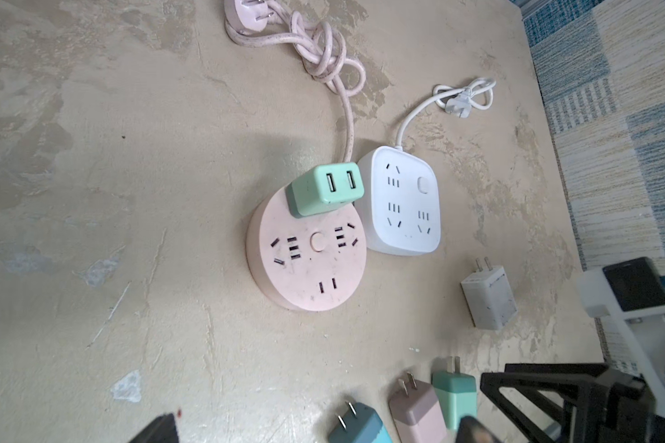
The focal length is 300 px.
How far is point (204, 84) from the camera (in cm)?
25.1
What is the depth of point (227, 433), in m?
0.212
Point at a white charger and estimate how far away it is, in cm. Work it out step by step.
Location: (488, 298)
Edges: (466, 301), (511, 287)
Size in the image = √((511 − 466)² + (301 − 287)²) = 47 px
Actual size ≈ 5.9 cm
Depth = focal length × actual size / size in the image = 300 × 5.9 / 47 = 37.7 cm
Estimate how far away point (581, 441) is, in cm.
19.9
